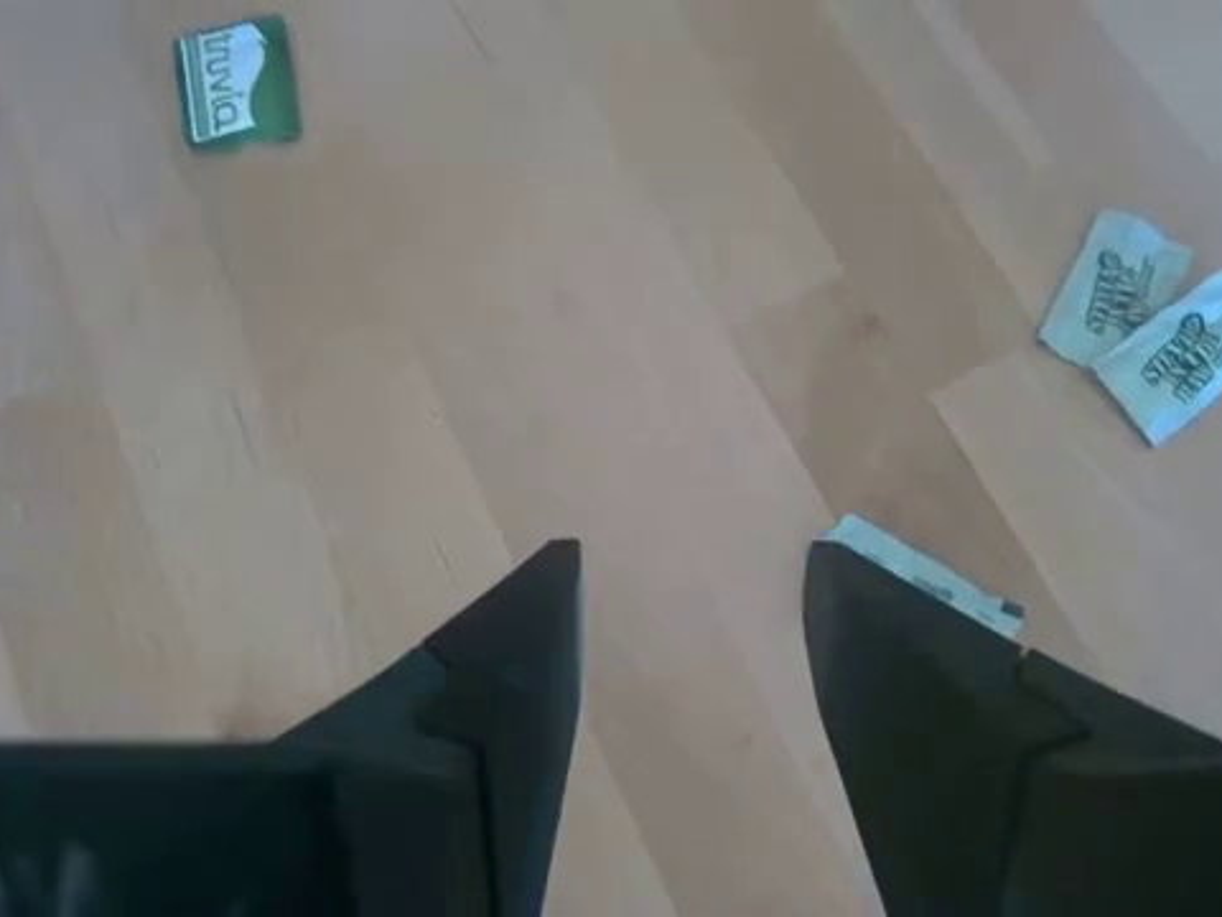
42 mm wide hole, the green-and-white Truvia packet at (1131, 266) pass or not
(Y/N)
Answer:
Y
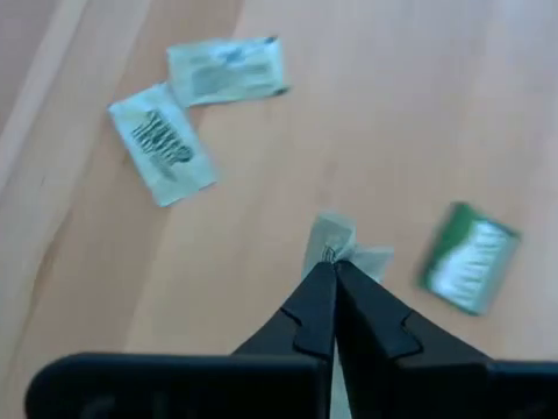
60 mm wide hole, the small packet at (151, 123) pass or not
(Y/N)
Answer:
Y
